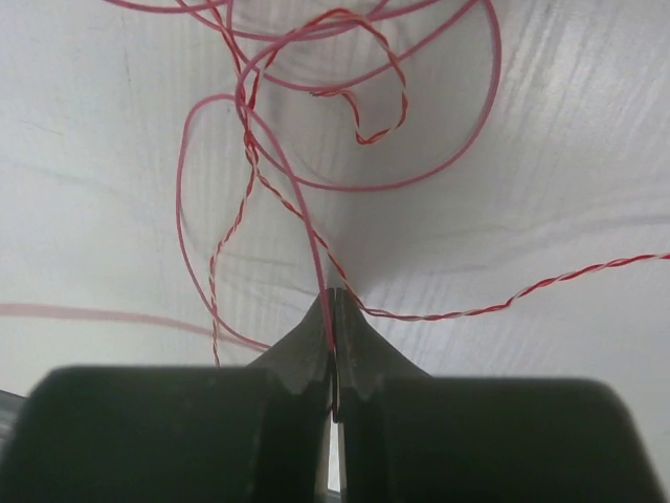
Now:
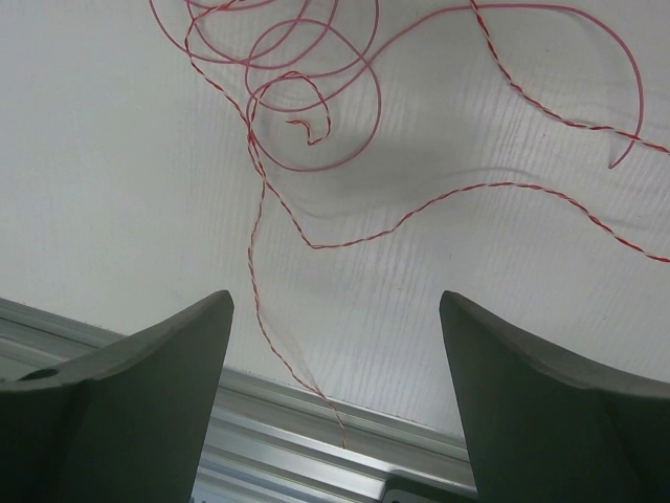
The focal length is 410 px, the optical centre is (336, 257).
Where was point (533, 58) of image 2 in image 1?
out of view
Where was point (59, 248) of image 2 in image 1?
[2, 331]
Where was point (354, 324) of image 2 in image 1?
hidden
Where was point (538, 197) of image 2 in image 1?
out of view
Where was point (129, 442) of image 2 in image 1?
on the gripper
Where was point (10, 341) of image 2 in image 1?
out of view
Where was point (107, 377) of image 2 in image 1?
on the gripper
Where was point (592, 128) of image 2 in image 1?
out of view
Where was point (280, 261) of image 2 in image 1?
hidden
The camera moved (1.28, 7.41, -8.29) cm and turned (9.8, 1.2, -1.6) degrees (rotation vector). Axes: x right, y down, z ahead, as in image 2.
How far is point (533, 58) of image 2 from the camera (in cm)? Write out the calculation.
Same point in image 1: out of view, so can't triangulate
Depth ≈ 18.7 cm
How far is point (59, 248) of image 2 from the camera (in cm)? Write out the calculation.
Same point in image 1: (2, 331)
Lens distortion: small
With the camera's turn undone = (2, 331) rotated by (-9.8, -1.2, 1.6) degrees = (-32, 398)
Parallax in y = 398 - 248 = 150 px
Pixels from centre = 398 - 257 = 141 px
Depth = (focal length * move down - pixels from centre * move ahead) / parallax = (410 * 7.41 - 141 * (-8.29)) / 150 = (3038.1 - (-1168.89)) / 150 = 4206.99 / 150 = 28.0 cm
